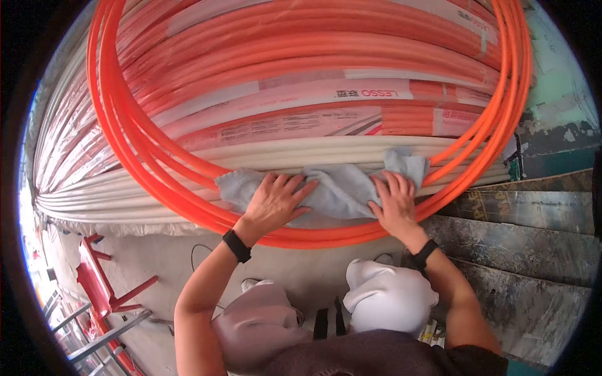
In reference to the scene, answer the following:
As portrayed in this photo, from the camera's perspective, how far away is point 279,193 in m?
0.360

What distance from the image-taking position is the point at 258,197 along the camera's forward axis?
35.6 cm

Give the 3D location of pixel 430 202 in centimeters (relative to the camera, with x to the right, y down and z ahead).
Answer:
(32.4, 2.3, 47.2)

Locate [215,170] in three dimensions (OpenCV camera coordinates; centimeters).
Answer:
(-19.8, -4.9, 35.0)

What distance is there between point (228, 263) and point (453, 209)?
2.098 ft

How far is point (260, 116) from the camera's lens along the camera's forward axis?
39.0cm

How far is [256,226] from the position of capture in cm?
34.1

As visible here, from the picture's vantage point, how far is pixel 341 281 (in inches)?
23.42

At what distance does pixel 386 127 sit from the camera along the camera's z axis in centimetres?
43.0

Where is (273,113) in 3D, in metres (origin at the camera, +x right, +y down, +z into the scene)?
(-0.090, -0.177, 0.392)

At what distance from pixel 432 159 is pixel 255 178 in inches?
16.21

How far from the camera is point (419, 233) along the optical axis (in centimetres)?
35.8

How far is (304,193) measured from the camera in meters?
0.387

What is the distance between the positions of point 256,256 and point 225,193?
1.036 ft

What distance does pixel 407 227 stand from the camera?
0.370m
